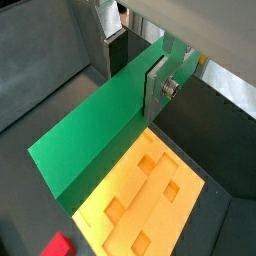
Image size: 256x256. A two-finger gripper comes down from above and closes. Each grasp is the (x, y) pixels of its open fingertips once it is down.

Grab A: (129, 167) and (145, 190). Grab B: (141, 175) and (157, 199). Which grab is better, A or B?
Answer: A

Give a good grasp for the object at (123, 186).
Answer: [[128, 168], [144, 191]]

